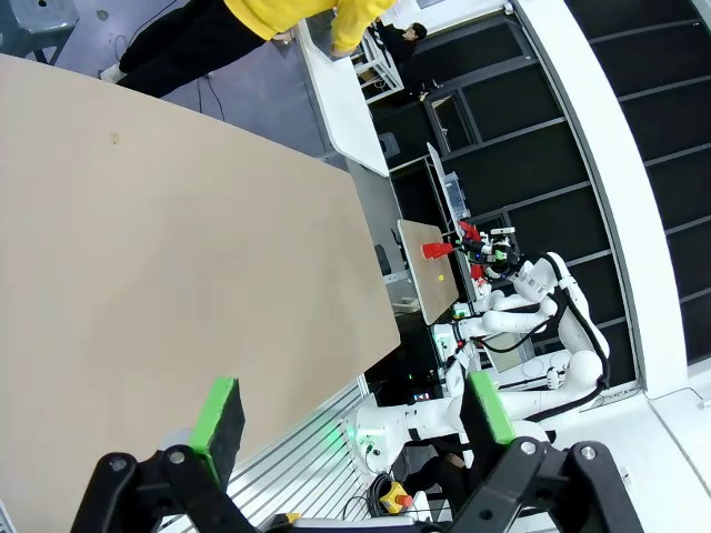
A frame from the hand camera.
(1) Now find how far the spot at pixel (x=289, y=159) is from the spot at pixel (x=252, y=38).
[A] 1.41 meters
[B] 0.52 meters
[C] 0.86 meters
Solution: [B] 0.52 meters
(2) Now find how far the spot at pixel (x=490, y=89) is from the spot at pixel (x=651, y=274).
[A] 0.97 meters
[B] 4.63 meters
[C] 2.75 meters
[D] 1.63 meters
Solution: [C] 2.75 meters
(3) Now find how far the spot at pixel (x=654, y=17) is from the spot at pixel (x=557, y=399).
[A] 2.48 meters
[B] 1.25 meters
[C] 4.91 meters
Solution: [C] 4.91 meters
